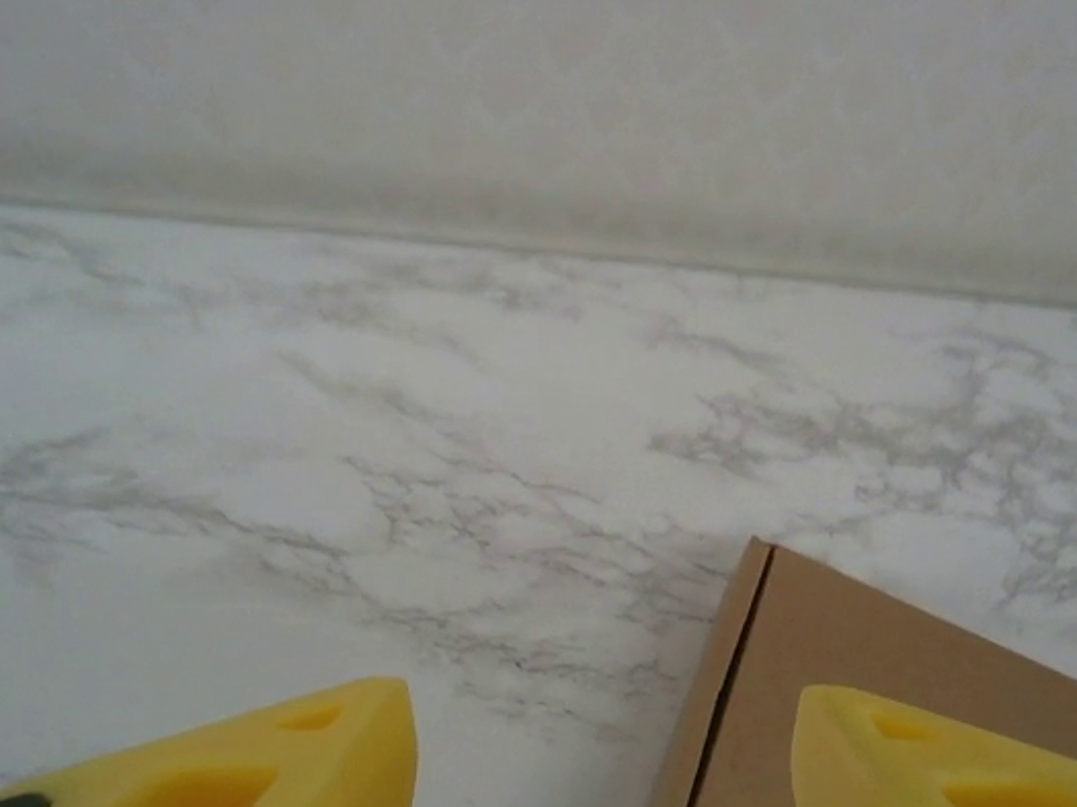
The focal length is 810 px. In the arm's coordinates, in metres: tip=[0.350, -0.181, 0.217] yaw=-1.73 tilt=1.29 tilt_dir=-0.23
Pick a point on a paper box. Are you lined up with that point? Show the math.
Paper box: pixel (751, 805)
Going straight down, the gripper lands: below the image
Offset right in the image ≈ 0.085 m
Offset up in the image ≈ 0.059 m
Image right, in the arm's axes = (cos(yaw), sin(yaw)) = (cos(-1.73), sin(-1.73)) = (-0.159, -0.987)
Image up, in the arm's axes = (-sin(yaw), cos(yaw)) = (0.987, -0.159)
Move = offset right * image right + offset up * image up = 0.085 * (-0.159, -0.987) + 0.059 * (0.987, -0.159) = (0.045, -0.093) m
Goal = tip + move = (0.350, -0.181) + (0.045, -0.093) = (0.395, -0.274) m
Length of the move = sqrt(0.045^2 + (-0.093)^2) = 0.103 m
Lined up (within 0.02 m)? 0.103 >= 0.02, so no
